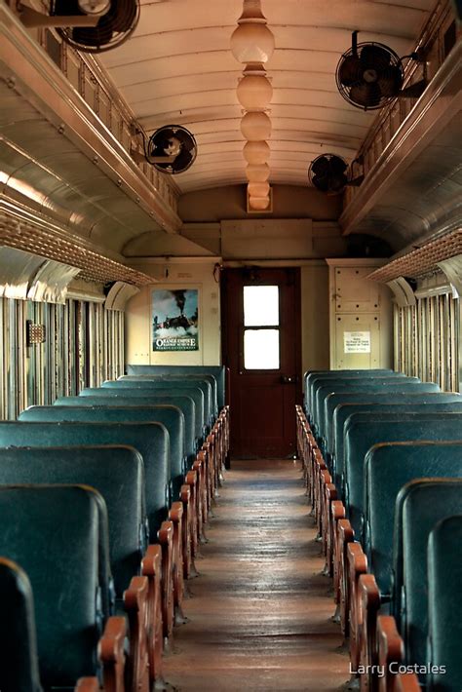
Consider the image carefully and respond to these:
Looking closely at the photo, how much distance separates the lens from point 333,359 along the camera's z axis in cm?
1302

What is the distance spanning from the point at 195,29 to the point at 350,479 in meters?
3.85

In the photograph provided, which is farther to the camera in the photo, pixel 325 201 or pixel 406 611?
pixel 325 201

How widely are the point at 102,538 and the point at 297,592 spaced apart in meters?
3.05

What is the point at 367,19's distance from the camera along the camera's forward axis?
6117 mm

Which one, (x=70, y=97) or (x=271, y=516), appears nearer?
(x=70, y=97)

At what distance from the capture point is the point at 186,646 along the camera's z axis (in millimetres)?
4512

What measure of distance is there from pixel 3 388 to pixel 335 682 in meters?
4.01

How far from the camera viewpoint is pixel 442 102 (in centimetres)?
534

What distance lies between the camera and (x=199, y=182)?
42.2 ft

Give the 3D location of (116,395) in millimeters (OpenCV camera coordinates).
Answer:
(-1047, 450, 7363)

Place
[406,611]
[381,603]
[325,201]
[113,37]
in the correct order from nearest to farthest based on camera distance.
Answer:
[406,611] → [381,603] → [113,37] → [325,201]

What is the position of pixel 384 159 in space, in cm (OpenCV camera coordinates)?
(148, -180, 776)

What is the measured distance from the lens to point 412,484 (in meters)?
2.88

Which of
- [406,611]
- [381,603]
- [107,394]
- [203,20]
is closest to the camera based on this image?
[406,611]

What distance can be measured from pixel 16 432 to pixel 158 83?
13.9 feet

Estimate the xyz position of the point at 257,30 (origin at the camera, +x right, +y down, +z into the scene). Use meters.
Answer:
(0.18, -2.09, 5.35)

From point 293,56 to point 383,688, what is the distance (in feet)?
18.6

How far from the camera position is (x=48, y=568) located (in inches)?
107

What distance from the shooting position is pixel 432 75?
596 centimetres

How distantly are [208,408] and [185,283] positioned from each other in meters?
4.70

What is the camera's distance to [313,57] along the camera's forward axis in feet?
23.3

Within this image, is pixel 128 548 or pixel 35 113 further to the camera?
pixel 35 113
